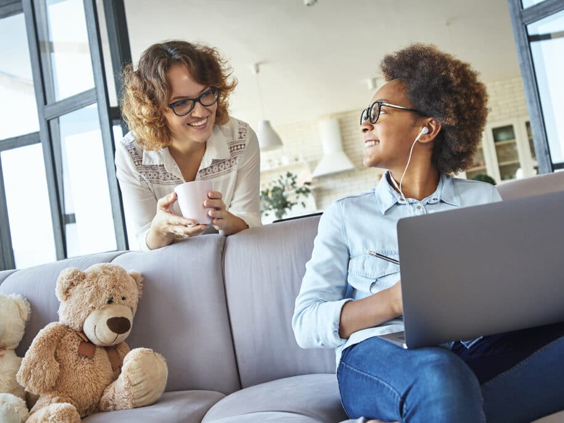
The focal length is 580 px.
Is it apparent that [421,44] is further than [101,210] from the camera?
No

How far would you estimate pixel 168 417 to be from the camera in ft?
4.75

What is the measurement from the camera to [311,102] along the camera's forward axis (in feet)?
28.3

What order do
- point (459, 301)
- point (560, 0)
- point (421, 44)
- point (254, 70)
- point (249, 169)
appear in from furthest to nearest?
point (254, 70), point (560, 0), point (249, 169), point (421, 44), point (459, 301)

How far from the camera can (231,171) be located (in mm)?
1965

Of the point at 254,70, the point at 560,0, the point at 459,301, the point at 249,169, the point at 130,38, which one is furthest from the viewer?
the point at 254,70

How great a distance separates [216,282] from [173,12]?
3501mm

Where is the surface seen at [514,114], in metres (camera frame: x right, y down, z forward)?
(3.74, -1.55, 9.24)

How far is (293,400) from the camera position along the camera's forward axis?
1405 mm

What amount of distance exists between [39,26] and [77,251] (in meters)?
1.26

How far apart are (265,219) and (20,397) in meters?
7.17

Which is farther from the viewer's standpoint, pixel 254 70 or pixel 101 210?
pixel 254 70

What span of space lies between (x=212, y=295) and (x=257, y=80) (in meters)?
5.46

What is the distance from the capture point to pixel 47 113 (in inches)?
125

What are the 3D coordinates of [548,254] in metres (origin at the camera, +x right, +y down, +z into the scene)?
(0.44, 0.07, 0.95)

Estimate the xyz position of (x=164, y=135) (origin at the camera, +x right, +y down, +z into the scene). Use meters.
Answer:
(-0.38, -0.25, 1.88)

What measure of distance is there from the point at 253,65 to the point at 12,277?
4.72 meters

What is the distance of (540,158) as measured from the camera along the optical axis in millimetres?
3116

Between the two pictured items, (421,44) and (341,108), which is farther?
(341,108)

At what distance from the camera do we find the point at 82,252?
3.12 m

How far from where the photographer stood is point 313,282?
133 centimetres

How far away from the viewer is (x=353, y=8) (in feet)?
17.0

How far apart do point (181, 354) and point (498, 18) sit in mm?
5648
